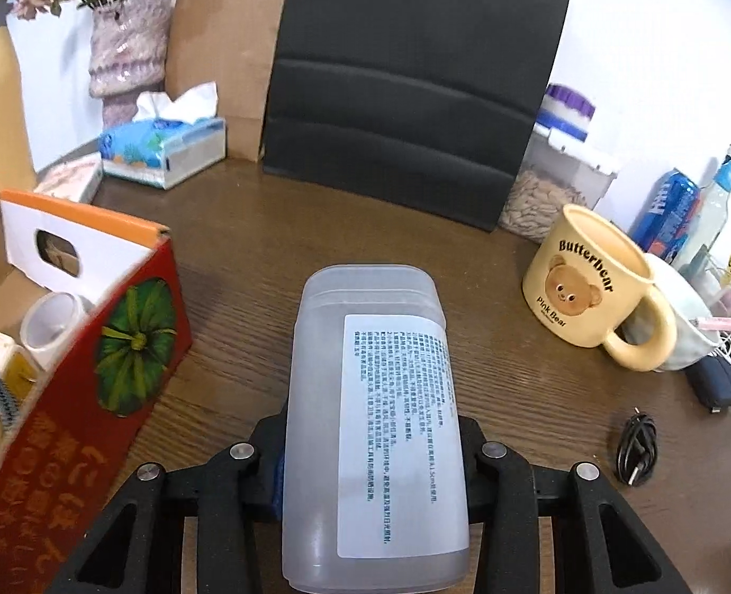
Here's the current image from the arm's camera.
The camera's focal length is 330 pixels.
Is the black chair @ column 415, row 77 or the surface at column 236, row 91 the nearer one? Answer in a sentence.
Between the black chair @ column 415, row 77 and the surface at column 236, row 91, the one that comes first in depth is the black chair @ column 415, row 77.
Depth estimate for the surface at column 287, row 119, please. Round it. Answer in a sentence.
The surface at column 287, row 119 is at a depth of 0.28 meters.
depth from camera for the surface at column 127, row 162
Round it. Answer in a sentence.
The estimated depth of the surface at column 127, row 162 from the camera is 0.25 meters.
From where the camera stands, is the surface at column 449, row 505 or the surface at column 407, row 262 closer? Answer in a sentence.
Checking the surface at column 449, row 505 against the surface at column 407, row 262, the one with less depth is the surface at column 449, row 505.
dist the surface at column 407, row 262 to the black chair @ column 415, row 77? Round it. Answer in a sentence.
The estimated distance from the black chair @ column 415, row 77 to the surface at column 407, row 262 is 0.16 meters.
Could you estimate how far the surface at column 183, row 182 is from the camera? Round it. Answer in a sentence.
The surface at column 183, row 182 lies at roughly 0.28 meters from the camera.
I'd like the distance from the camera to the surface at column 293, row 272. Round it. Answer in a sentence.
From the viewpoint of this photo, the surface at column 293, row 272 is 0.21 meters away.
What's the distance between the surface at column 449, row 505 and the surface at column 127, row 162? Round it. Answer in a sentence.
The distance separating the surface at column 449, row 505 and the surface at column 127, row 162 is roughly 0.38 meters.
